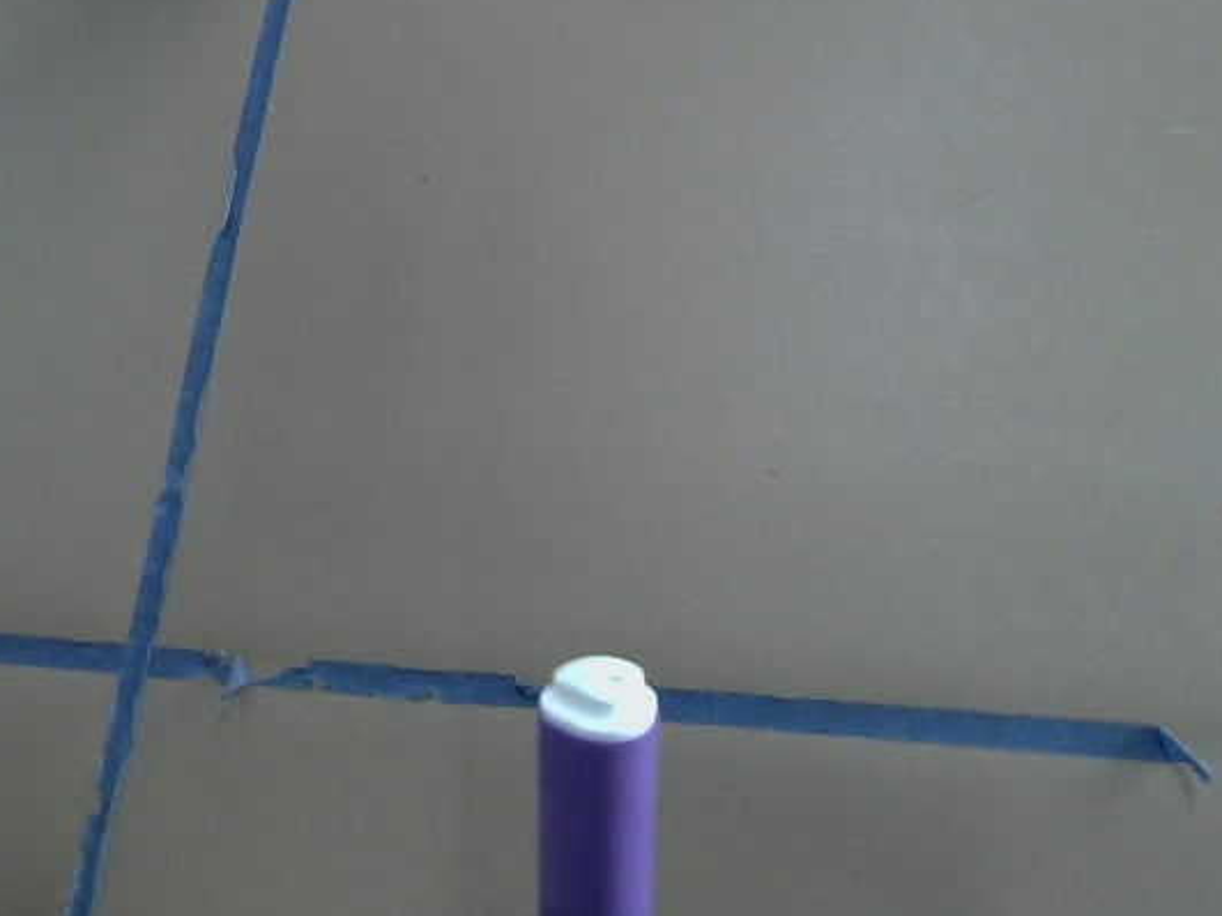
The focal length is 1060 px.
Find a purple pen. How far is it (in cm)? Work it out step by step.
Location: (597, 705)
Endpoints: (541, 818), (654, 818)
Apparent size = 654 - 541 = 113 px
True size ≈ 1.4 cm
Distance from the camera = focal length * true size / apparent size = 1060 * 1.4 / 113 = 13.1 cm
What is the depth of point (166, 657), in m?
0.348
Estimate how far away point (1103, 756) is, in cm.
29.5
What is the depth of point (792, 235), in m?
0.373
